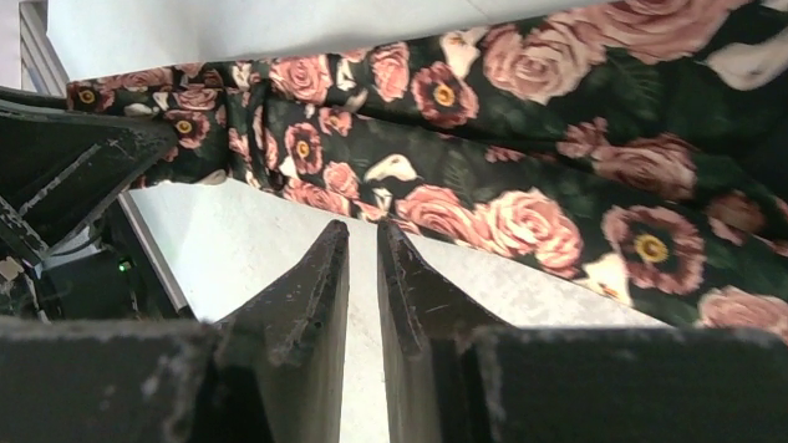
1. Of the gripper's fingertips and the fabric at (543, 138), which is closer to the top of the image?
The fabric at (543, 138) is nearer the top of the image than the gripper's fingertips.
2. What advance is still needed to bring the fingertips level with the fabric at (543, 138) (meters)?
Something like 0.021 meters.
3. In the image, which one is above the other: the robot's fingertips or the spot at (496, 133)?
The spot at (496, 133) appears above the robot's fingertips in the image.
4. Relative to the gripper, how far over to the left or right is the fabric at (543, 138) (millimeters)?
Probably 52 millimeters to the right.
